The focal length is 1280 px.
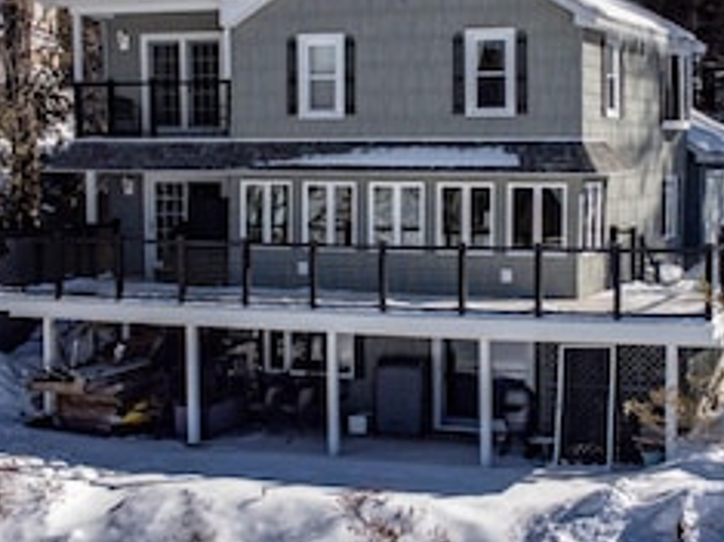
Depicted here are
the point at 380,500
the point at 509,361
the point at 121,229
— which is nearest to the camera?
the point at 380,500

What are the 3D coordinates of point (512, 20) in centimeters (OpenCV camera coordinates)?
(230, -383, 1922)

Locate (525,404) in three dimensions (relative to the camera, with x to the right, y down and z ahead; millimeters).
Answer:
(2382, 1944, 18505)

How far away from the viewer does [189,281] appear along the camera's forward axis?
68.5 feet

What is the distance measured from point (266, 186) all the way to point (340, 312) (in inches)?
138

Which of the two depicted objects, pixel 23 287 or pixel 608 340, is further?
pixel 23 287

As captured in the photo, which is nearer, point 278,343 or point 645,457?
point 645,457

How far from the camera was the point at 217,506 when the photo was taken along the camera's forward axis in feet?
52.6

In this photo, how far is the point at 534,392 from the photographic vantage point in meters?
18.6

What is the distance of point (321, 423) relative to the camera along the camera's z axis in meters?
20.1

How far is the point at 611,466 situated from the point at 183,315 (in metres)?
6.53

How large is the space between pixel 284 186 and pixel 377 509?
6.72m

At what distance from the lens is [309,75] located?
20.5 m

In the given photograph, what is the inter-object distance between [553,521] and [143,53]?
11.6 meters

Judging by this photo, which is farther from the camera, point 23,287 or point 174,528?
point 23,287

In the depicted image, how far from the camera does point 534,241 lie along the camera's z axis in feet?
63.0

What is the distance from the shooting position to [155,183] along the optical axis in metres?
22.0

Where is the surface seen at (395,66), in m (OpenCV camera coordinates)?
(0.54, -3.21, 19.94)

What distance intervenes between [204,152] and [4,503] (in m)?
6.92

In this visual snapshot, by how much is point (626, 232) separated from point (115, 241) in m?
7.98

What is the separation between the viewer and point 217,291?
20.0m

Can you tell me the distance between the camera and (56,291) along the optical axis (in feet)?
65.3

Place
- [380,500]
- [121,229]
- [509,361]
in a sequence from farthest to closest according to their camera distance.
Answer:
[121,229], [509,361], [380,500]
